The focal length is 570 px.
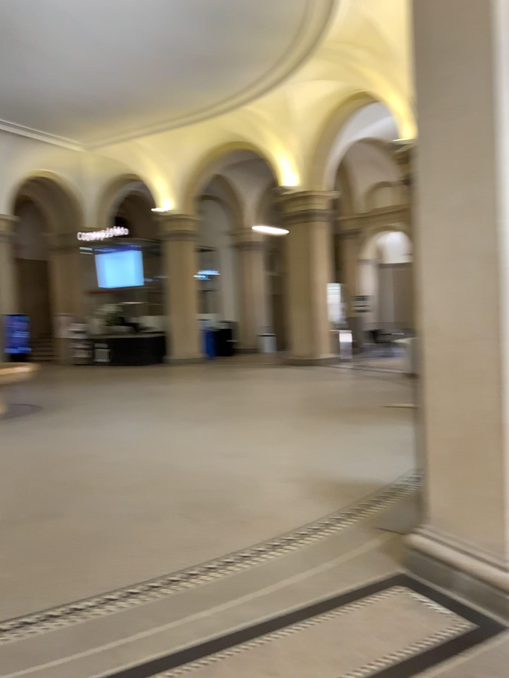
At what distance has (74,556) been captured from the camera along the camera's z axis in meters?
3.63

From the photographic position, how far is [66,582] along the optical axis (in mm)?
3273

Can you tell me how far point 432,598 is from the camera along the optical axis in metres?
2.90

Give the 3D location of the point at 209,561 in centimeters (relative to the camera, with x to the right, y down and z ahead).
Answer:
(-28, 137, 346)

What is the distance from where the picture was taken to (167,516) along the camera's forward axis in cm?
426

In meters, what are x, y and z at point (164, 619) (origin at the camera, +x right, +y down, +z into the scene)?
(-0.46, 1.42, 2.83)

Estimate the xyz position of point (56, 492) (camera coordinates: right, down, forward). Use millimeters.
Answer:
(-1728, 1347, 4895)

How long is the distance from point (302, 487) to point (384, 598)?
6.13 feet

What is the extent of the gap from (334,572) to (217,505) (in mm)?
1420

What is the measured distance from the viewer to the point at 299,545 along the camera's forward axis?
3619 millimetres

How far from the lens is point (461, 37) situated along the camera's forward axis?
280 centimetres

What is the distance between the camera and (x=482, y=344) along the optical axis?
9.18 ft

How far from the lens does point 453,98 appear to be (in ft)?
9.38

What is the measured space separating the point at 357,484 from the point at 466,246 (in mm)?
2573

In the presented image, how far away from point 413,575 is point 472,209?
2.00m

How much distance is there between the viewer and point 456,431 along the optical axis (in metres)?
2.98

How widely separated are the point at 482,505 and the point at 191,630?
61.3 inches
